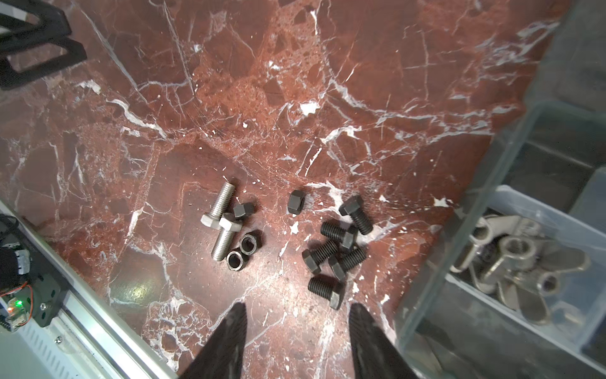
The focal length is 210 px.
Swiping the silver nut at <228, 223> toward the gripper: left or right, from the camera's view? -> right
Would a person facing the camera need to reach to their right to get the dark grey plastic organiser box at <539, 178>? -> no
